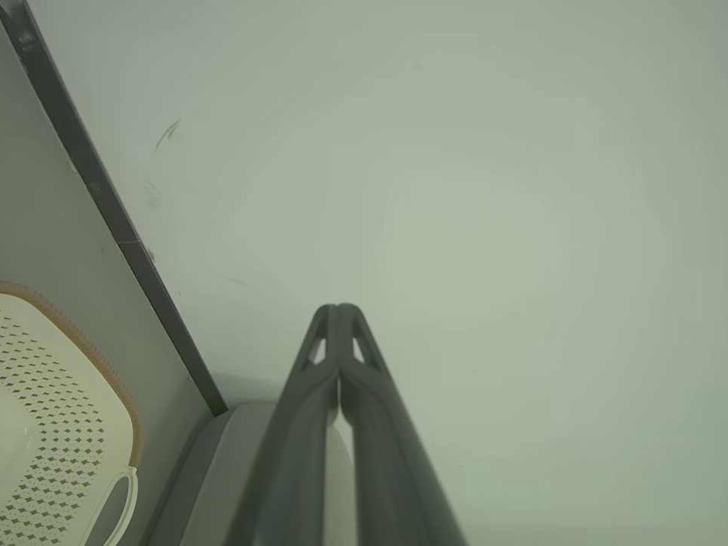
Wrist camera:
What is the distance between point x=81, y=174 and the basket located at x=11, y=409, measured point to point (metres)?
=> roughly 0.336 m
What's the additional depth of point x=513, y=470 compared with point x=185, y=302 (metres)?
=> roughly 0.207 m
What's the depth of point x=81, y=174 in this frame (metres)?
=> roughly 0.529 m
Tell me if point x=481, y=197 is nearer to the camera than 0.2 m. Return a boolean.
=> false
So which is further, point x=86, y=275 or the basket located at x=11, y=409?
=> point x=86, y=275
